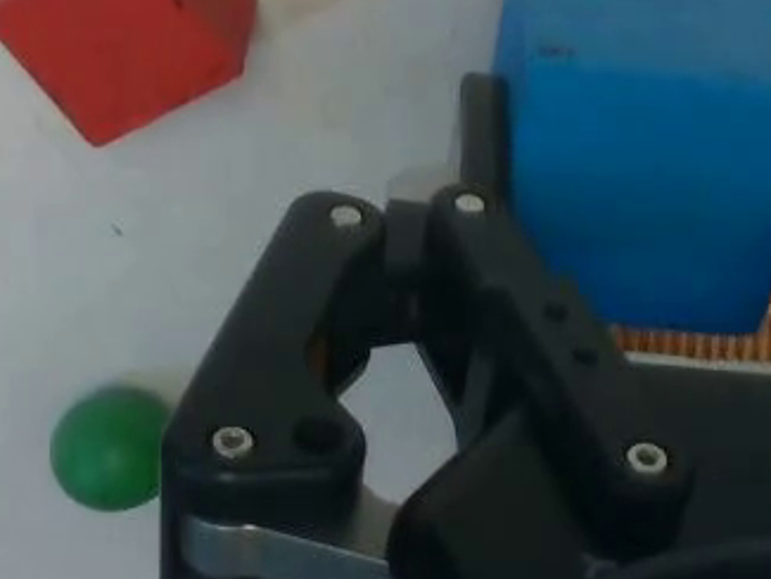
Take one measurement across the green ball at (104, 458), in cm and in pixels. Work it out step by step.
Actual size ≈ 4.3 cm
Opposite edges: (97, 509), (115, 387)
Apparent size = √((115 - 97)² + (509 - 387)²) = 123 px
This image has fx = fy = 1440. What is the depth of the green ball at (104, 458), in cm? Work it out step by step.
Distance = focal length · actual size / apparent size = 1440 · 4.3 / 123 = 50.3 cm
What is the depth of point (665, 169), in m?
0.202
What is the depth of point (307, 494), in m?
0.146
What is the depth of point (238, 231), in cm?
47.9
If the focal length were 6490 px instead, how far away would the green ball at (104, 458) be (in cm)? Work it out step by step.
Distance = focal length · actual size / apparent size = 6490 · 4.3 / 123 = 226.9 cm
